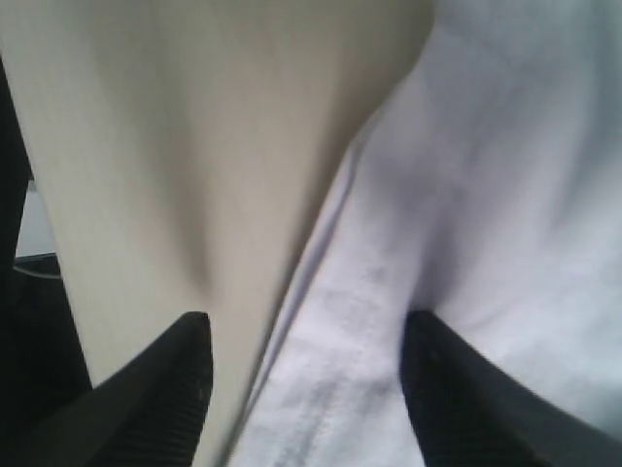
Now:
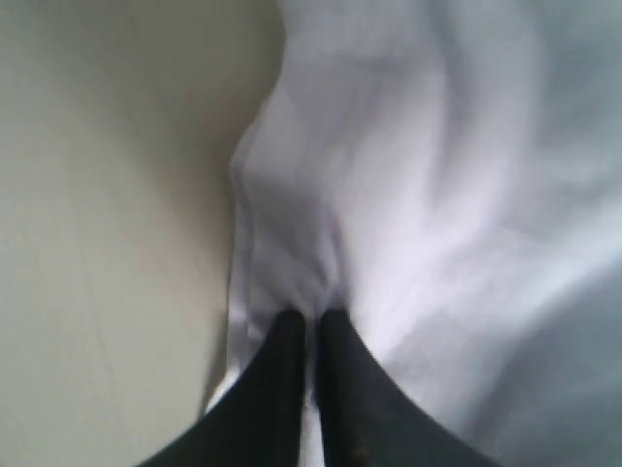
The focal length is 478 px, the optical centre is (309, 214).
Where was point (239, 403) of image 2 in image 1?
on the gripper
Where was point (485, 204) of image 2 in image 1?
out of view
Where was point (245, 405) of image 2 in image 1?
on the gripper
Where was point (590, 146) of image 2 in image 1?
out of view
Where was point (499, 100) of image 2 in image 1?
out of view
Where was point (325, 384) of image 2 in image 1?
on the gripper
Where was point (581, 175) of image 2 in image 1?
out of view
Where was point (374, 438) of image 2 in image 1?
on the gripper
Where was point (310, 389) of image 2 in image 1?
on the gripper
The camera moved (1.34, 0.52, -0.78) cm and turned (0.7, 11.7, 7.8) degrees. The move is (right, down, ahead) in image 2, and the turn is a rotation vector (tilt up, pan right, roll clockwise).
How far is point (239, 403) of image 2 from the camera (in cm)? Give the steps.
Same point in image 1: it moves with the camera, so can't triangulate
Depth ≈ 7.7 cm
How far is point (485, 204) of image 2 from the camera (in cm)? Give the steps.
Same point in image 1: out of view, so can't triangulate
Depth ≈ 12.1 cm
